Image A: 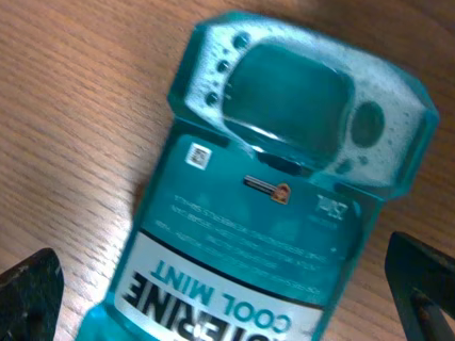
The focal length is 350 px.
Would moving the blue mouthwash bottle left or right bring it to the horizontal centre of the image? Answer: left
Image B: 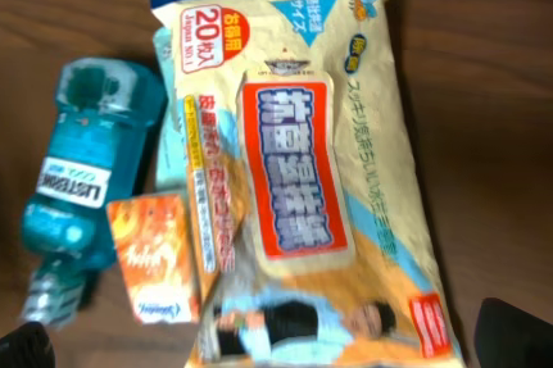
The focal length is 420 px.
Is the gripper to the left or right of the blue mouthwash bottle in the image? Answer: right
